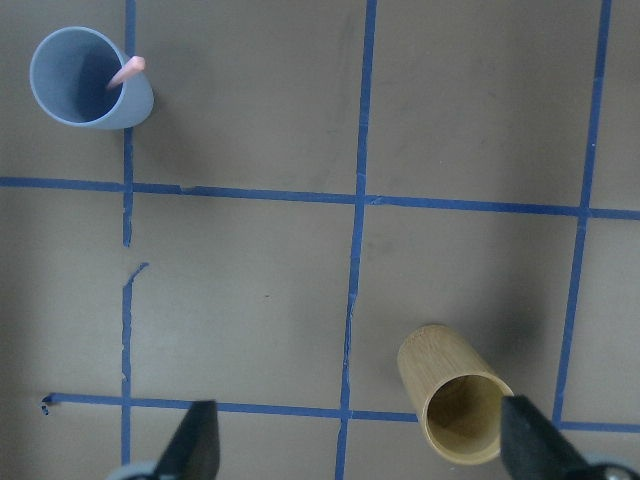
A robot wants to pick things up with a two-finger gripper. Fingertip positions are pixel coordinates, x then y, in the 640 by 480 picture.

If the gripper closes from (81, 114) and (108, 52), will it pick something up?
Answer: No

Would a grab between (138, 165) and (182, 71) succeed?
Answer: No

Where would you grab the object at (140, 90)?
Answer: [[78, 133], [113, 33]]

